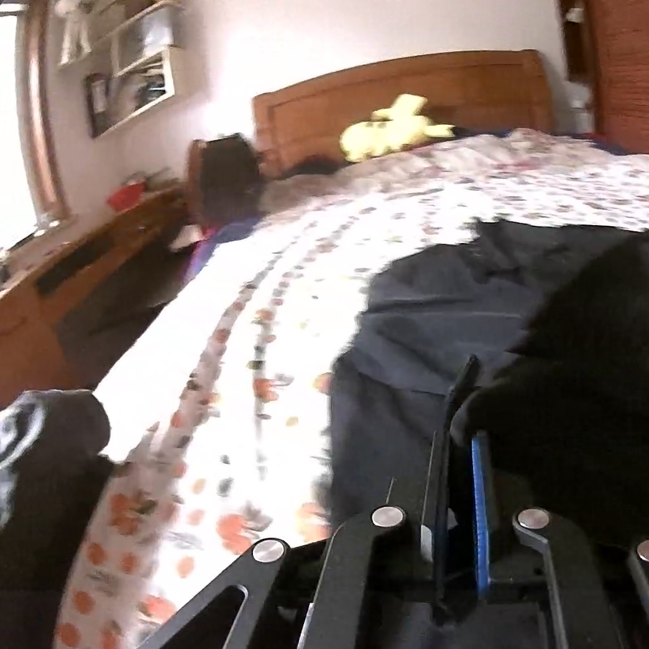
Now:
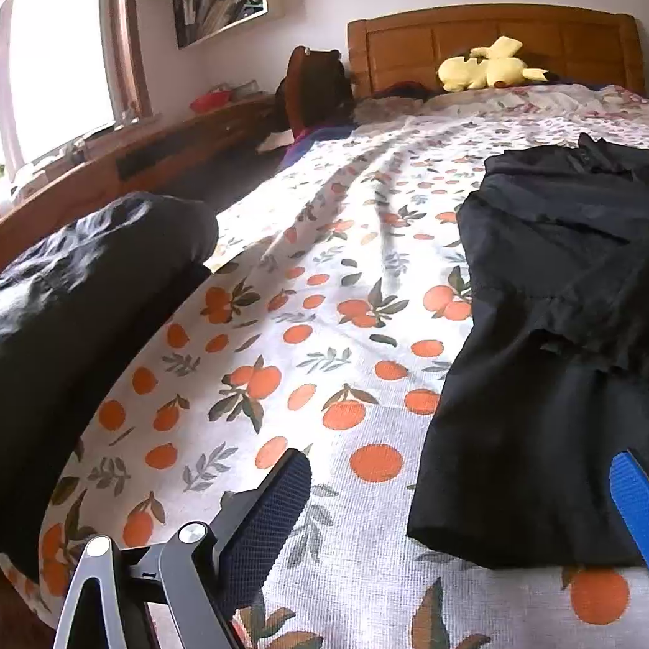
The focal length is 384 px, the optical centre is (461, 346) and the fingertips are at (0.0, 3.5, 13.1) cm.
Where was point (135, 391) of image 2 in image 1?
[80, 611]
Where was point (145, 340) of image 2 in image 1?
[72, 558]
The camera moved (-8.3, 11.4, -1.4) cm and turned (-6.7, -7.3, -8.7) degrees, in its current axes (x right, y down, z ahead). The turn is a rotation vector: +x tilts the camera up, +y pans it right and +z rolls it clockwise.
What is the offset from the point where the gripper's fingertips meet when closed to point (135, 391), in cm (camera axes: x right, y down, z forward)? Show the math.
Match in image 1: (80, 611)
Lens distortion: too large to triangulate
Depth by eye ≈ 19.3 cm
Right of the camera ≈ -22.7 cm
Down from the camera ≈ 3.1 cm
Offset = (right, down, depth) - fingertips = (-22.7, 3.1, 19.3) - (0.0, 3.5, 13.1) = (-22.7, -0.4, 6.2) cm
Between the fingers? no
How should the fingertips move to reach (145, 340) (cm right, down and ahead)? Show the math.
Match in image 1: (72, 558)
Lens distortion: too large to triangulate
Depth by eye ≈ 22.4 cm
Right of the camera ≈ -24.7 cm
Down from the camera ≈ -0.5 cm
Offset = (right, down, depth) - fingertips = (-24.7, -0.5, 22.4) - (0.0, 3.5, 13.1) = (-24.7, -4.0, 9.3) cm
Between the fingers? no
